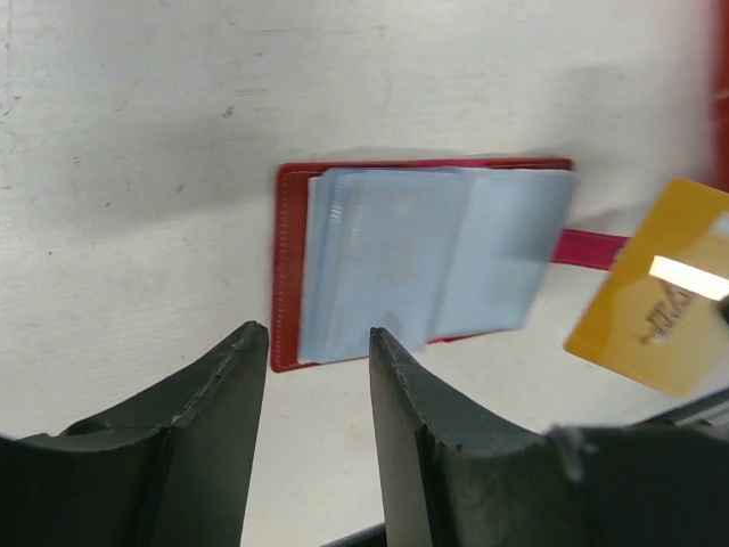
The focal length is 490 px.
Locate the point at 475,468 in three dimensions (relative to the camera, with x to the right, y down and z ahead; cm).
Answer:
(0.9, 1.7, 4.3)

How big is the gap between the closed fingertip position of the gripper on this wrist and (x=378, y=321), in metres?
0.098

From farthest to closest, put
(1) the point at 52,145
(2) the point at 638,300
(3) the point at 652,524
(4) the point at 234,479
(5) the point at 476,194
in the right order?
(5) the point at 476,194
(2) the point at 638,300
(1) the point at 52,145
(4) the point at 234,479
(3) the point at 652,524

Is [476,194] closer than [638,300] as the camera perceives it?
No

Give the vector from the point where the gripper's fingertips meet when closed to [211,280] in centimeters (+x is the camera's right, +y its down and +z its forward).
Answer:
(-5.1, -1.6, 5.9)

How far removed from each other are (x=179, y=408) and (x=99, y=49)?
13.0 cm

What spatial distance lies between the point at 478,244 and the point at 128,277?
0.172m

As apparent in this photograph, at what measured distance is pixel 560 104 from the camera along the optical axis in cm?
25.0

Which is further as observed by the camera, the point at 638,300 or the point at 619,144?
the point at 619,144

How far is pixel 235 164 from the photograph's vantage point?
18.9 centimetres

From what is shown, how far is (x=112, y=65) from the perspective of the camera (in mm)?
156

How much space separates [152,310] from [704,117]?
1.068ft

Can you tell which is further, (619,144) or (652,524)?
(619,144)

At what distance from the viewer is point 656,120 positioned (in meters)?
0.286

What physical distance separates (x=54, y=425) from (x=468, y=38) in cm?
24.3

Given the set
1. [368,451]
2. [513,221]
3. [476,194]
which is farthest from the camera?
[368,451]

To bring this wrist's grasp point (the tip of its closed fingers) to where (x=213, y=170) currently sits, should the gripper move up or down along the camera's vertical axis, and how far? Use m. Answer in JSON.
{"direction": "up", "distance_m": 0.058}

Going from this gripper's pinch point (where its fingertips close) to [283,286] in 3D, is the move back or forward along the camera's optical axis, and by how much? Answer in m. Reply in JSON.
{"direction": "forward", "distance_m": 0.073}

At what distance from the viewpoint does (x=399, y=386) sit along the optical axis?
3.72 inches

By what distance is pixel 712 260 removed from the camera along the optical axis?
196mm

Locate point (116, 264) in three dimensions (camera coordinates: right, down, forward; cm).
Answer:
(-9.7, -0.3, 18.5)

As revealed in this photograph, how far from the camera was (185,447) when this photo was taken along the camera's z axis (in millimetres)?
69

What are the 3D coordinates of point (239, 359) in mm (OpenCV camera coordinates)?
(-28, 19, 109)

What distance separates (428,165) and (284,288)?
87mm

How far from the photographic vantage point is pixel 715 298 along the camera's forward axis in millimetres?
201

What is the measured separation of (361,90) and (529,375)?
0.776 feet

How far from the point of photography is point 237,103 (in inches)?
7.06
